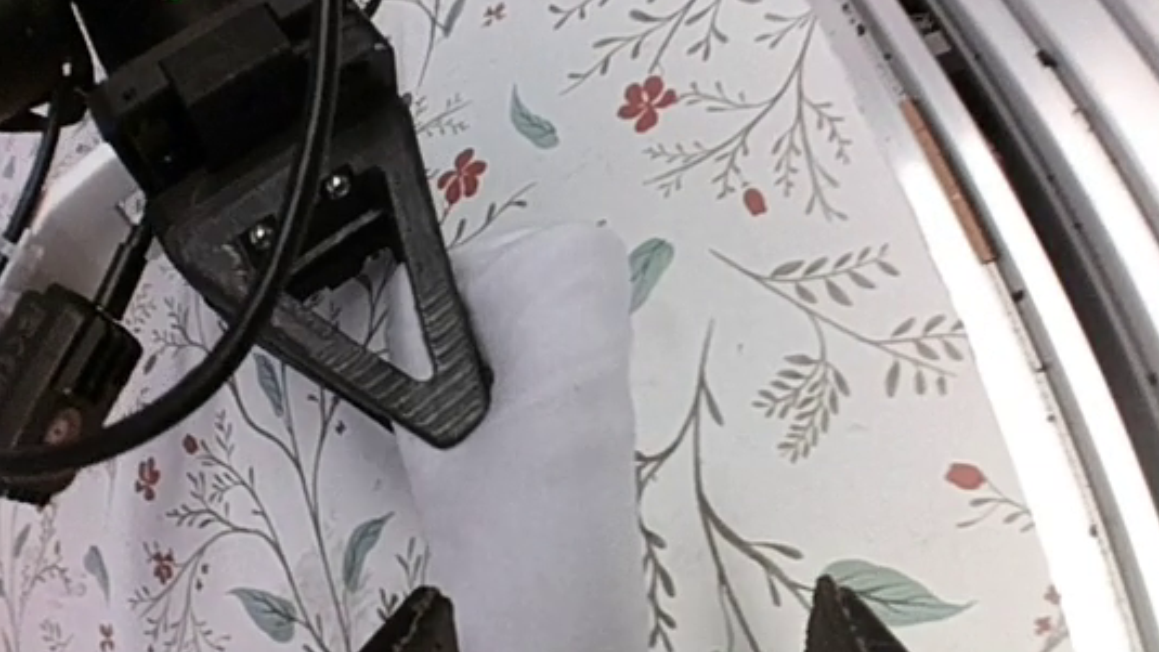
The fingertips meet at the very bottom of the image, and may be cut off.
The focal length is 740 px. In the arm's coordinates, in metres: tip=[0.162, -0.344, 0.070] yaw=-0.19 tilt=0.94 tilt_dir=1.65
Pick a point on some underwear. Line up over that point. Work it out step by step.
Underwear: at (529, 475)
Spot straight below the gripper: (736, 604)
Error right in the image ≈ -0.036 m
Error up in the image ≈ 0.028 m
Image right, in the arm's axes = (cos(yaw), sin(yaw)) = (cos(-0.19), sin(-0.19)) = (0.982, -0.189)
Image up, in the arm's axes = (-sin(yaw), cos(yaw)) = (0.189, 0.982)
Move = error right × image right + error up × image up = -0.036 × (0.982, -0.189) + 0.028 × (0.189, 0.982) = (-0.030, 0.034) m
Goal = tip + move = (0.162, -0.344) + (-0.030, 0.034) = (0.132, -0.310) m
Distance to move = √((-0.030)² + 0.034²) = 0.045 m
Already lined up (within 0.02 m)? 0.045 ≥ 0.02, so no
